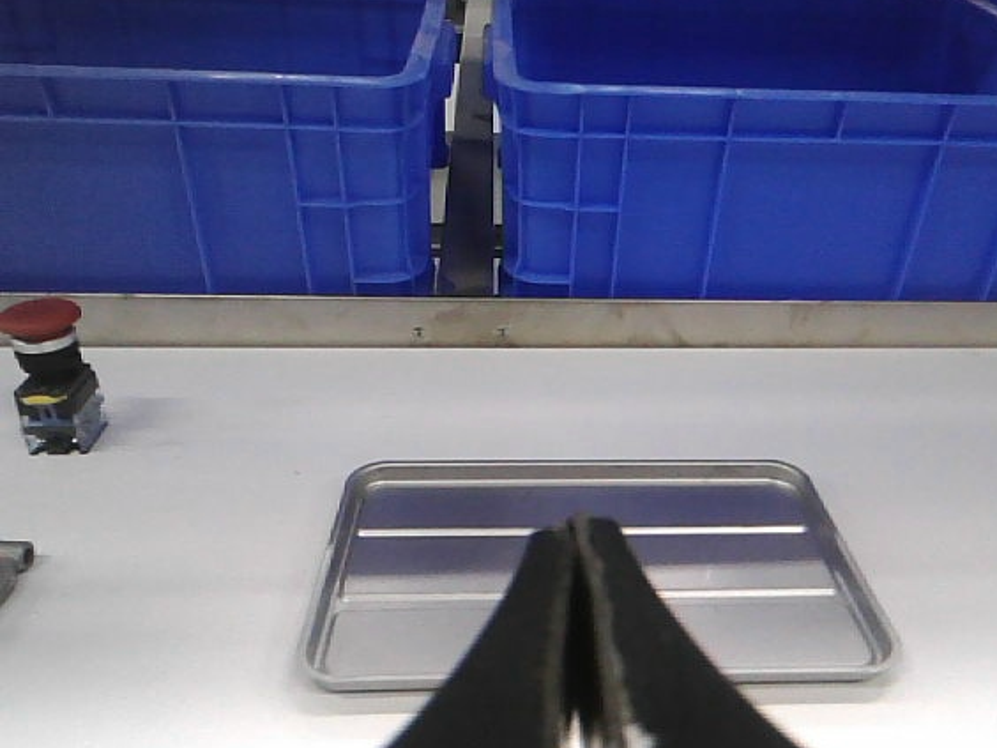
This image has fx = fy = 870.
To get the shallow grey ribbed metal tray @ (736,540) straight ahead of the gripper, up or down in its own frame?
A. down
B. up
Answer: A. down
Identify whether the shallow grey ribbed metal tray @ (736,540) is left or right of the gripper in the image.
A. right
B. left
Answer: A. right
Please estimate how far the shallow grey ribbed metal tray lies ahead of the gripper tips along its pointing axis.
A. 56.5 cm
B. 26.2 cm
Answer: B. 26.2 cm
